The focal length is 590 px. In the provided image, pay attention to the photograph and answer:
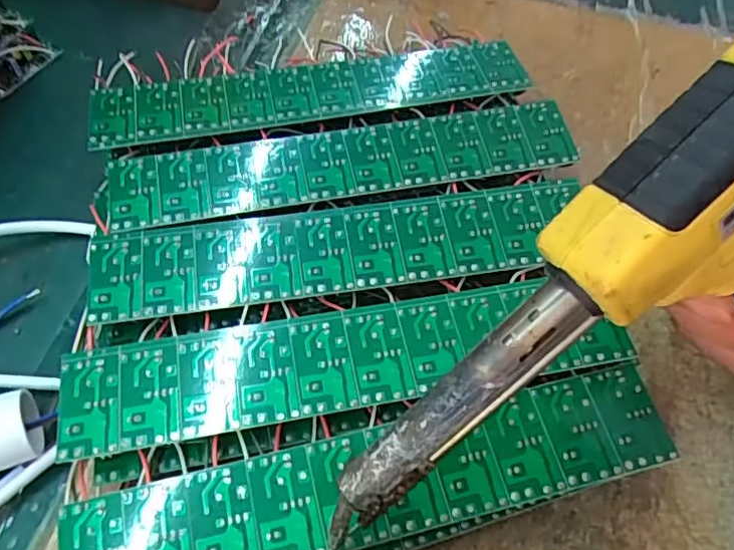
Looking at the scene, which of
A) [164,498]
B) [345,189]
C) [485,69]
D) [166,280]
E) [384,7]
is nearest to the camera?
[164,498]

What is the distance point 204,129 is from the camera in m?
0.258

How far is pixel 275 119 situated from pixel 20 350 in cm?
14.7

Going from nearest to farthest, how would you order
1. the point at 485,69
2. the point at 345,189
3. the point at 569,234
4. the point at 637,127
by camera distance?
the point at 569,234 < the point at 345,189 < the point at 485,69 < the point at 637,127

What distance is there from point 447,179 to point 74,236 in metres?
0.173

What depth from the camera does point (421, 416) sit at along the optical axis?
6.33 inches

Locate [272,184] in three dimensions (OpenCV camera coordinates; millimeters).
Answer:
(-40, -39, 247)

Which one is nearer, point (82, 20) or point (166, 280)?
point (166, 280)

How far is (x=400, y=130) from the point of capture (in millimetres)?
264

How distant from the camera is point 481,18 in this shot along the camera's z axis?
13.76 inches

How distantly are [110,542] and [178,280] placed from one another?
9.3cm

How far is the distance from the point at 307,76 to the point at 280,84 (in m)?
0.014

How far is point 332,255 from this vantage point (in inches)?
9.23

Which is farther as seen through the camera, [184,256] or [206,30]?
[206,30]

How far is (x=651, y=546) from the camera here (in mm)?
217

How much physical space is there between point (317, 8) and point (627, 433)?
0.924 ft

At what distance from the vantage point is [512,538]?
21.5 cm

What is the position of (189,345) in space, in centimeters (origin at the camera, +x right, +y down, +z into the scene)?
(-6.5, 2.6, 21.1)

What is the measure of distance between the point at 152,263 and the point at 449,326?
0.118m

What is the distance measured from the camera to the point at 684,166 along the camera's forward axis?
141 millimetres

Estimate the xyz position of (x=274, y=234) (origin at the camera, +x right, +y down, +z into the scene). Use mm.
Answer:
(-38, -17, 237)

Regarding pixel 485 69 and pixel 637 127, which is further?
pixel 637 127

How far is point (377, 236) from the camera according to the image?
239 millimetres
